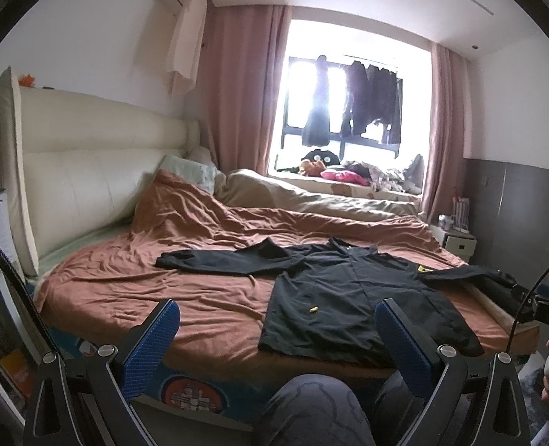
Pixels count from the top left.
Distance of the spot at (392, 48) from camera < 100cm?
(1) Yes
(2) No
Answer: 2
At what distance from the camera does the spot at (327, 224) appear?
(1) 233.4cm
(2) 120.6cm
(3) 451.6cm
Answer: 2
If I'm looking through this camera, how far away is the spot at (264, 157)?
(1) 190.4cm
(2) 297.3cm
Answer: 1
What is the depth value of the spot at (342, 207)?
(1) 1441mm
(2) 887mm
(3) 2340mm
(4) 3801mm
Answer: 1
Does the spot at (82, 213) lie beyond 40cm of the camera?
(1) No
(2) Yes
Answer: 2
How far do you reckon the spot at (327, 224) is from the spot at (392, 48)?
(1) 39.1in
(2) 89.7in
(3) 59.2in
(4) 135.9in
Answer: 2
